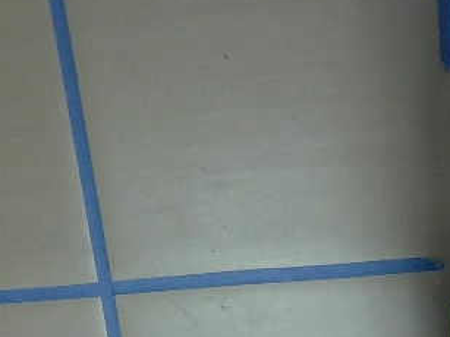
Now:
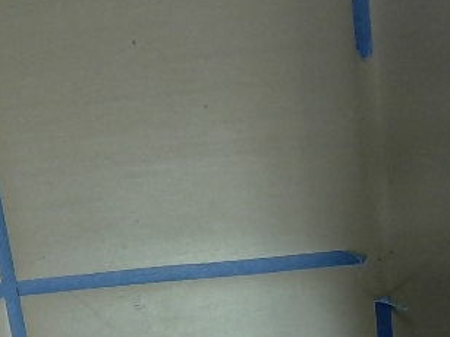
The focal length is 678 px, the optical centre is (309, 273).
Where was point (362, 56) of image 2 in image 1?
[447, 67]
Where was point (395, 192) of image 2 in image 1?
out of view
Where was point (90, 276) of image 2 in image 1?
[180, 277]
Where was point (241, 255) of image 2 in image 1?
[323, 260]
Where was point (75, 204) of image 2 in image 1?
[167, 210]
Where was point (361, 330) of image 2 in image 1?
[439, 334]
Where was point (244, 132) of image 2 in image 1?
[329, 142]
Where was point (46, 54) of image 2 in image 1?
[143, 68]
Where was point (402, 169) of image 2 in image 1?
out of view
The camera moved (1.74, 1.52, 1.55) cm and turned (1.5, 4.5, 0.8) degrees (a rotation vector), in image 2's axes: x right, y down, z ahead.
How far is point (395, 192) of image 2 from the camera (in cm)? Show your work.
Match in image 1: out of view, so can't triangulate
Depth ≈ 42.1 cm
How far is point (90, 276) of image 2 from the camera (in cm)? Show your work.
Match in image 1: (180, 277)
Lens distortion: small
Corrected for the turn = (180, 277) rotated by (-1.5, -4.5, -0.8) degrees = (124, 297)
Shift in x = 124 - 90 = 34 px
Pixels from centre = 124 - 309 = -185 px
Depth = (focal length * move right - pixels from centre * move ahead) / shift = (678 * 1.74 - (-185) * 1.55) / 34 = (1179.72 - (-286.75)) / 34 = 1466.47 / 34 = 43.1 cm
